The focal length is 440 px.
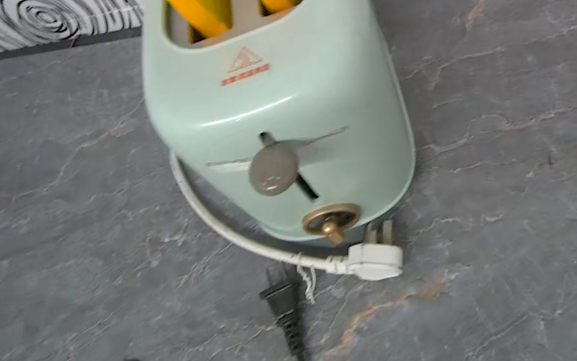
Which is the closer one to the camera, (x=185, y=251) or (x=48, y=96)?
(x=185, y=251)

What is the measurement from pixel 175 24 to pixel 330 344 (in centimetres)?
21.9

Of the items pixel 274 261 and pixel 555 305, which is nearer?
pixel 555 305

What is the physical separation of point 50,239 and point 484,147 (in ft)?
1.284

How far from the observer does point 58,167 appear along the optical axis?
18.88 inches

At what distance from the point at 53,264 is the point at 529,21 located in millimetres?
465

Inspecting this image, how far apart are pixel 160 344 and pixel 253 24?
0.808 feet

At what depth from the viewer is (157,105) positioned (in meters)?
0.231

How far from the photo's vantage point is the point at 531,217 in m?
0.289

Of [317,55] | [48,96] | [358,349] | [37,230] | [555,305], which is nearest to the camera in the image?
[317,55]

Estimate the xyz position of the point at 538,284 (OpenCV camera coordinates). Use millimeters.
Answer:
(168, 65, 274)

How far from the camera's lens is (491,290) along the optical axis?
28.5 cm

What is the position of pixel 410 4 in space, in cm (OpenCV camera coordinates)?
(12.0, -16.0, 39.6)

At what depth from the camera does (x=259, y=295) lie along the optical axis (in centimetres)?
33.1

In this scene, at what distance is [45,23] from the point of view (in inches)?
22.91

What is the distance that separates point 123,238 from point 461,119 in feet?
1.001

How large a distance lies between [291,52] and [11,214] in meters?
0.386

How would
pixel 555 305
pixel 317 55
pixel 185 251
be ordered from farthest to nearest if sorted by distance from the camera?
pixel 185 251 → pixel 555 305 → pixel 317 55

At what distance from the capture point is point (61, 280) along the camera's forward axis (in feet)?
1.394

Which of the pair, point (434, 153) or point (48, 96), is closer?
point (434, 153)

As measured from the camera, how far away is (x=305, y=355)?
0.320 metres

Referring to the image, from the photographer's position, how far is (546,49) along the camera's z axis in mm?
327

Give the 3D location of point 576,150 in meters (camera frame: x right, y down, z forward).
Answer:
(0.215, -0.020, 0.292)
